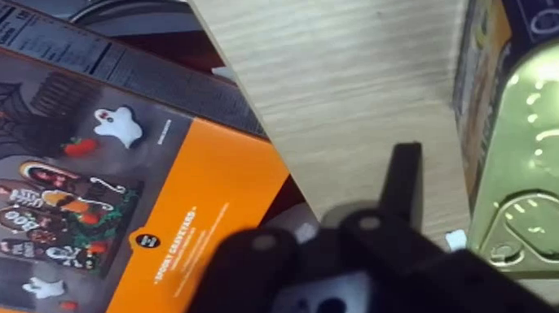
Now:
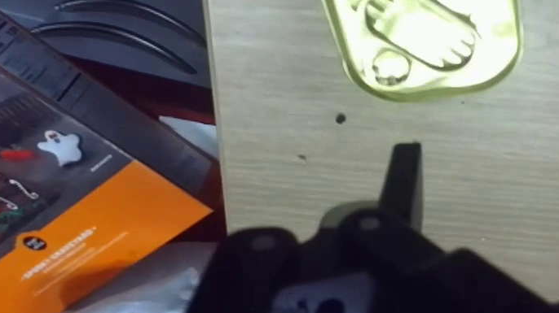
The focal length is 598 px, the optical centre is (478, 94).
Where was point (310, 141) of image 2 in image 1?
out of view
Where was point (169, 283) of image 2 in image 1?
hidden
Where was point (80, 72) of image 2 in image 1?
[111, 42]
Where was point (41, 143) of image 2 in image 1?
[97, 127]
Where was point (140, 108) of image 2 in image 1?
[188, 65]
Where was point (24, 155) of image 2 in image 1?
[89, 146]
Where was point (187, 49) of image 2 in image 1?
out of view
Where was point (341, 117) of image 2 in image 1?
out of view
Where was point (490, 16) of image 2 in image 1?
out of view
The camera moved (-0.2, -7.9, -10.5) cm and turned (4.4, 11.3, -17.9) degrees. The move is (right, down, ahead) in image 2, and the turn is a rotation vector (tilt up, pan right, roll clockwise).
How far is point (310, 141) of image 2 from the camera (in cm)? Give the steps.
Match in image 1: out of view, so can't triangulate
Depth by eye ≈ 30.0 cm
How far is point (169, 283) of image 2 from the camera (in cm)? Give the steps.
Match in image 1: hidden, so can't triangulate
Depth by eye ≈ 54.9 cm
